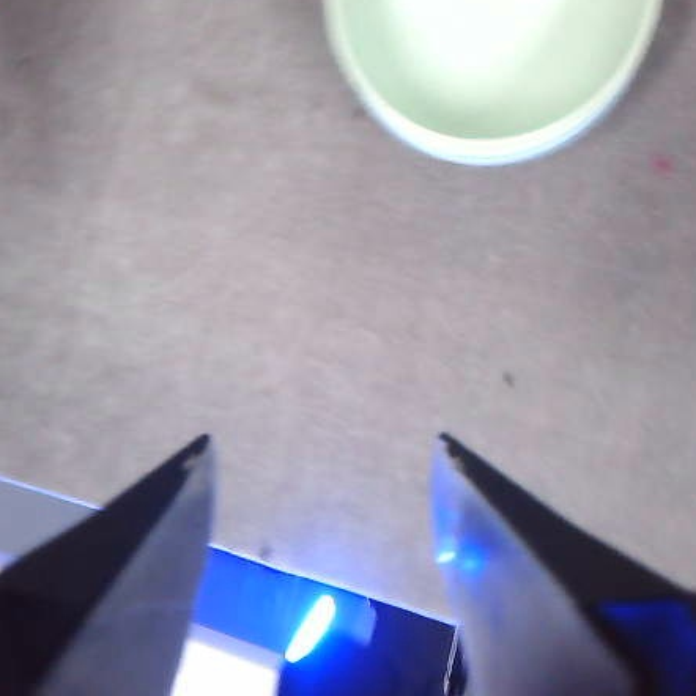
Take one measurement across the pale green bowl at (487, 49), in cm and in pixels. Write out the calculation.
Real size ≈ 12.8 cm
Edges: (334, 51), (646, 51)
Size in pixels = 646 − 334 = 312 px
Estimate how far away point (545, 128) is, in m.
0.304
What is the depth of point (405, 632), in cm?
8.0
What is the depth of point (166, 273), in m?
0.412
